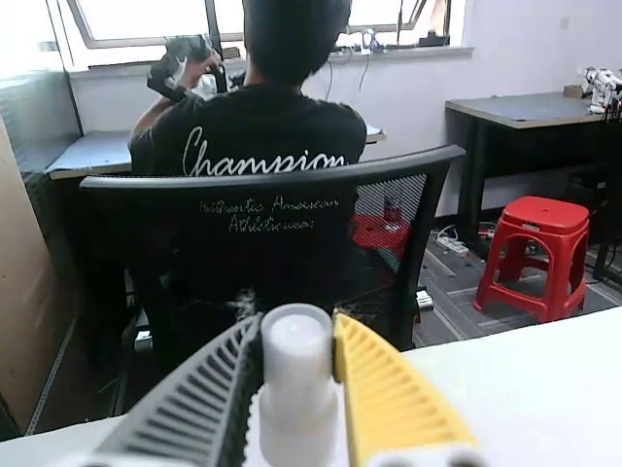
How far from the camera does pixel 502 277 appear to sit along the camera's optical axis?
188.9 cm

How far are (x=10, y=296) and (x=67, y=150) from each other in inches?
31.99

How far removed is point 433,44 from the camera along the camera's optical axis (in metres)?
2.174

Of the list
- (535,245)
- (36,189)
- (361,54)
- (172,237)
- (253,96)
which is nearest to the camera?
(172,237)

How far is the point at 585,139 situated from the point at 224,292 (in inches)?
92.02

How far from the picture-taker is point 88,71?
1.887m

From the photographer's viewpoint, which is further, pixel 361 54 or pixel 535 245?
pixel 361 54

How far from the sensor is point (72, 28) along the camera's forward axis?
1861 millimetres

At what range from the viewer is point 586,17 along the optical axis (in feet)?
7.332

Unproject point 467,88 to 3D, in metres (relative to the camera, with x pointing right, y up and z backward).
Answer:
(0.809, 0.760, -2.271)

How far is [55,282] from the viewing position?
51.73 inches

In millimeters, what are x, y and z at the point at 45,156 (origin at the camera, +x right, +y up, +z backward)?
(-861, 257, -1427)

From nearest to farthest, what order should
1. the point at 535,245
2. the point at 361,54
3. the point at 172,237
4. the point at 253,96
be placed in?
the point at 172,237 < the point at 253,96 < the point at 535,245 < the point at 361,54

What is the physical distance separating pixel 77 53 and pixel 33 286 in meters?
1.215

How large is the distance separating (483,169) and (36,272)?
1.997 m

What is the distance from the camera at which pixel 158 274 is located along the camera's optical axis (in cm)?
65.9

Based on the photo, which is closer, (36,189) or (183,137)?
(183,137)

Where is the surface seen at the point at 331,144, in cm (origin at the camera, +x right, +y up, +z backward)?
(3.7, 16.2, -77.7)

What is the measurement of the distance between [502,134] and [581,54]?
643mm

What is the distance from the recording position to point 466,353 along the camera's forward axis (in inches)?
20.53

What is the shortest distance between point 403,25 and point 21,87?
5.401 feet

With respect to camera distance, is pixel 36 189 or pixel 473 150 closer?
pixel 36 189

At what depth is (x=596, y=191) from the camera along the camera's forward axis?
6.907ft
